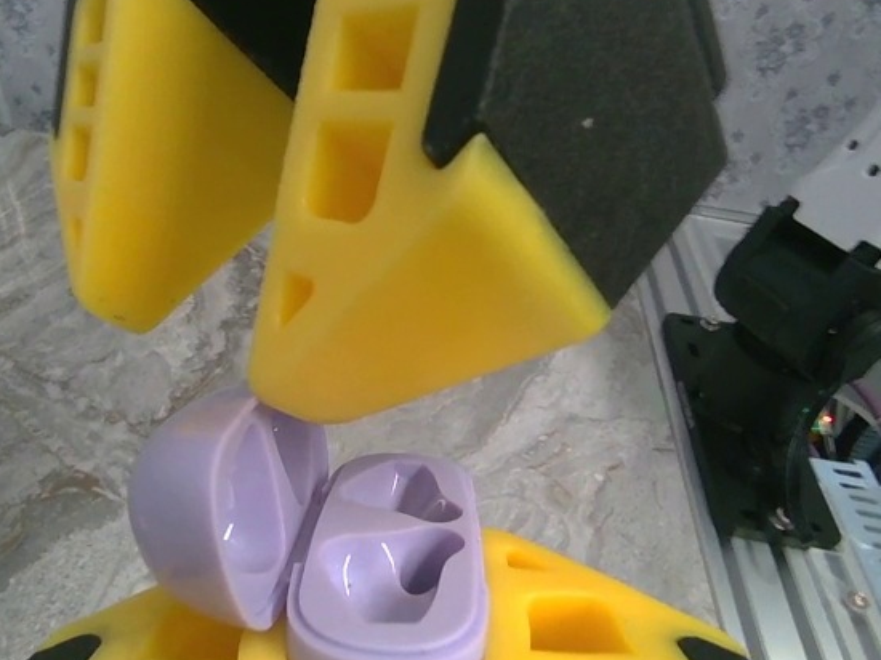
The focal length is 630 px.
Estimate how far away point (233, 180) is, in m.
0.112
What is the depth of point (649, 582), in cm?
33.5
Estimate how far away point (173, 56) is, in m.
0.099
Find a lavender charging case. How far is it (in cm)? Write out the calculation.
Position in the image: (249, 534)
Edges: (141, 553), (481, 553)
Apparent span = 481 − 141 = 340 px
Physical span ≈ 3.3 cm
Depth = focal length × physical span ÷ apparent span = 630 × 3.3 ÷ 340 = 6.1 cm
